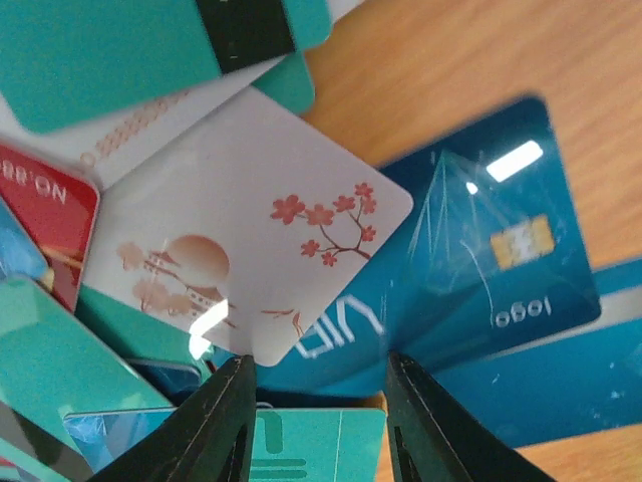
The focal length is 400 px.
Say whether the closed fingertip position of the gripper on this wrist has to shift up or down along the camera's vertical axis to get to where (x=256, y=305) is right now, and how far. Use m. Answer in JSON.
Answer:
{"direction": "up", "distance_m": 0.020}

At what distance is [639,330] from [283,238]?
0.082 meters

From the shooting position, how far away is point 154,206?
0.073 m

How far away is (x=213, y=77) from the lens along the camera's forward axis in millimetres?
62

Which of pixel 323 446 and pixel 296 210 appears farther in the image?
pixel 323 446

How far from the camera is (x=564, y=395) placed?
0.320 feet

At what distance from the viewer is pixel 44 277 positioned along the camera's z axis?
3.14 inches

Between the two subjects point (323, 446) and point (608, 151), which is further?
point (323, 446)

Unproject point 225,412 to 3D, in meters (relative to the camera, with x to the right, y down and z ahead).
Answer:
(-0.017, 0.032, 0.072)

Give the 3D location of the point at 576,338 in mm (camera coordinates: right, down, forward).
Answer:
(59, 23, 89)

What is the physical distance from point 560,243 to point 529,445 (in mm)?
65

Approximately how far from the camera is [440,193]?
7.3 centimetres

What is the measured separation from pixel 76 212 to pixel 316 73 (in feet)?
0.166

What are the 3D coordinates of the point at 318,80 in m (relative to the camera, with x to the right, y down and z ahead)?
(0.000, -0.026, 0.065)

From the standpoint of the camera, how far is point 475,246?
0.078 metres

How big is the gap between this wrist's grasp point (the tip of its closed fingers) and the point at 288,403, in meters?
0.012

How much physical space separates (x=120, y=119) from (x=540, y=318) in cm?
9.3

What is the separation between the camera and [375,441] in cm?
10.6

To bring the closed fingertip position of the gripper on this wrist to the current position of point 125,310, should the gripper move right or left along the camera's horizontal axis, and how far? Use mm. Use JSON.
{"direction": "left", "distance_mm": 42}

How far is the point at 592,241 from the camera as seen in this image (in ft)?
0.253

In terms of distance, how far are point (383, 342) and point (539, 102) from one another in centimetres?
5.7

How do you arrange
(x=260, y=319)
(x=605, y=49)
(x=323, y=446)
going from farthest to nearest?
(x=323, y=446) → (x=260, y=319) → (x=605, y=49)

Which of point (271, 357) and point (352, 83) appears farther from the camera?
point (271, 357)

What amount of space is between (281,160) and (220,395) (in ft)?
0.147

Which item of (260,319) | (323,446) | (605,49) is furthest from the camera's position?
(323,446)

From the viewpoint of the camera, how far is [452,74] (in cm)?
6.4

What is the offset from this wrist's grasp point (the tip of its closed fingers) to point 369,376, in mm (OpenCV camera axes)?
(12, 0, 0)
